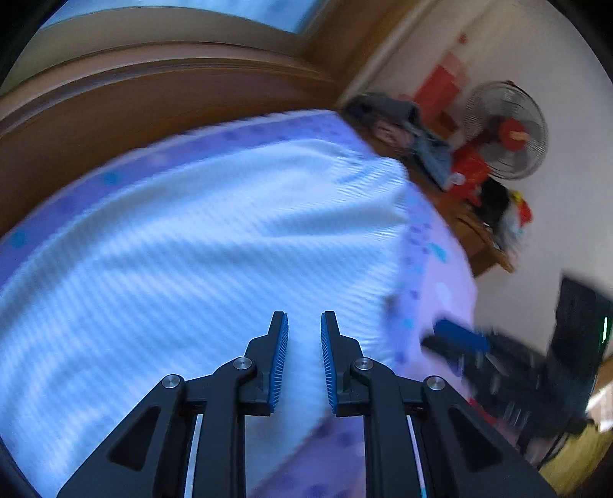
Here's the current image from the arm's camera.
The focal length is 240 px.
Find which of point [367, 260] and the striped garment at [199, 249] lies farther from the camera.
point [367, 260]
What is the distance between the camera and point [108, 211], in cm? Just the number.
11.3
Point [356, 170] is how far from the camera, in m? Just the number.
0.269
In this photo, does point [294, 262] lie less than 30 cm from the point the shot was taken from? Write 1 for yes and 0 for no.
1
